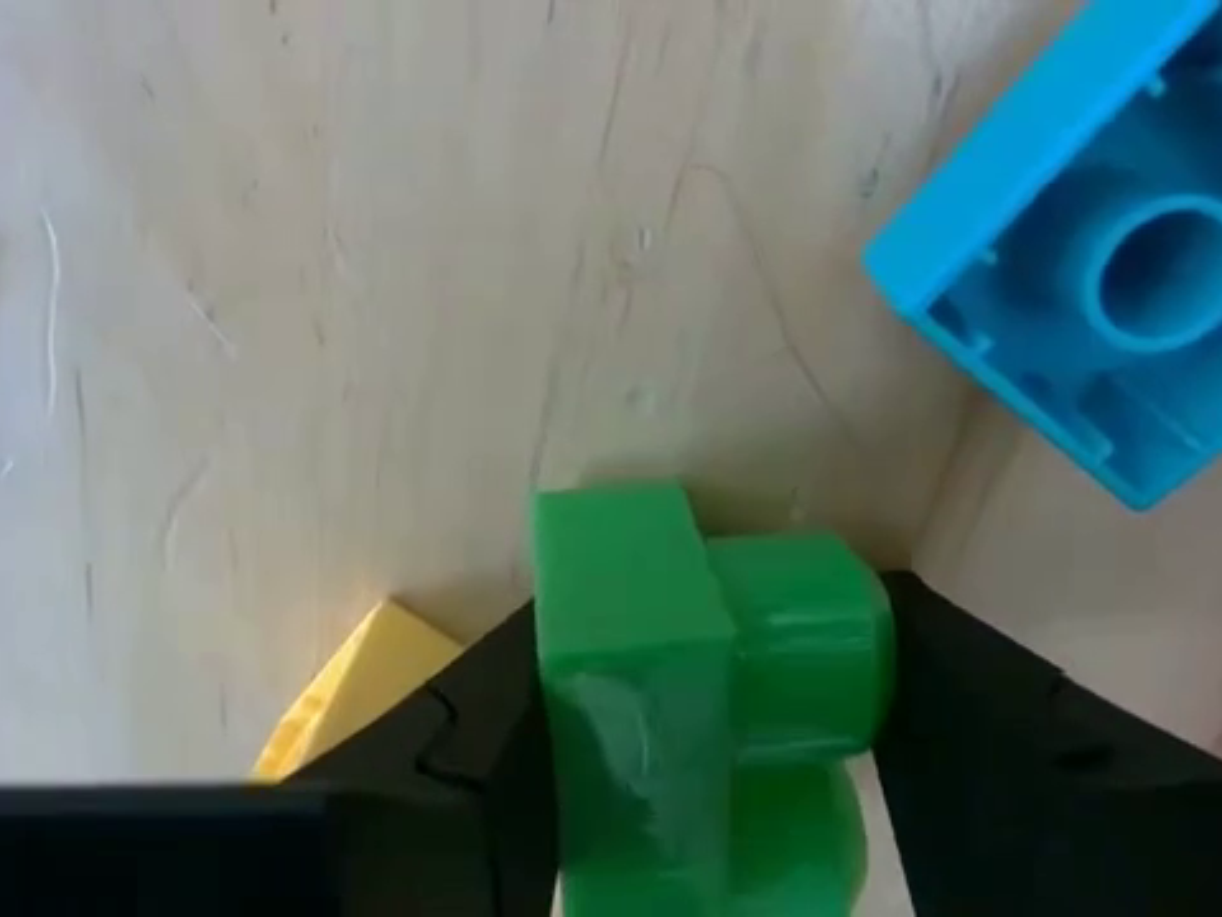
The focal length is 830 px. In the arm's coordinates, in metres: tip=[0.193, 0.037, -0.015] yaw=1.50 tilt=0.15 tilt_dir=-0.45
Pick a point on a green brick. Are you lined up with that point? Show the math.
Green brick: pixel (688, 676)
Going straight down, the gripper lands at: (709, 611)
Error right in the image ≈ -0.003 m
Error up in the image ≈ 0.017 m (measured parallel to the ground, though from here the point appears below the landing spot)
Image right, in the arm's axes = (cos(yaw), sin(yaw)) = (cos(1.50), sin(1.50)) = (0.071, 0.997)
Image up, in the arm's axes = (-sin(yaw), cos(yaw)) = (-0.997, 0.071)
Move = error right × image right + error up × image up = -0.003 × (0.071, 0.997) + 0.017 × (-0.997, 0.071) = (-0.017, -0.002) m
New position = tip + move = (0.193, 0.037) + (-0.017, -0.002) = (0.176, 0.035) m
Distance to move = √((-0.017)² + (-0.002)²) = 0.017 m
Lined up (within 0.02 m)? 0.017 < 0.02, so yes
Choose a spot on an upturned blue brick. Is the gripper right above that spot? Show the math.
Upturned blue brick: pixel (1136, 255)
Going straight down, the gripper lands at: (709, 611)
Error right in the image ≈ 0.036 m
Error up in the image ≈ 0.051 m
Image right, in the arm's axes = (cos(yaw), sin(yaw)) = (cos(1.50), sin(1.50)) = (0.071, 0.997)
Image up, in the arm's axes = (-sin(yaw), cos(yaw)) = (-0.997, 0.071)
Move = error right × image right + error up × image up = 0.036 × (0.071, 0.997) + 0.051 × (-0.997, 0.071) = (-0.048, 0.040) m
New position = tip + move = (0.193, 0.037) + (-0.048, 0.040) = (0.145, 0.077) m
Distance to move = √((-0.048)² + 0.040²) = 0.062 m
Lined up (within 0.02 m)? 0.062 ≥ 0.02, so no
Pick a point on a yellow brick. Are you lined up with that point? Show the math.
Yellow brick: pixel (355, 694)
Going straight down, the gripper lands at: (709, 611)
Error right in the image ≈ -0.043 m
Error up in the image ≈ -0.001 m
Image right, in the arm's axes = (cos(yaw), sin(yaw)) = (cos(1.50), sin(1.50)) = (0.071, 0.997)
Image up, in the arm's axes = (-sin(yaw), cos(yaw)) = (-0.997, 0.071)
Move = error right × image right + error up × image up = -0.043 × (0.071, 0.997) + (-0.001) × (-0.997, 0.071) = (-0.002, -0.043) m
New position = tip + move = (0.193, 0.037) + (-0.002, -0.043) = (0.191, -0.006) m
Distance to move = √((-0.002)² + (-0.043)²) = 0.043 m
Lined up (within 0.02 m)? 0.043 ≥ 0.02, so no
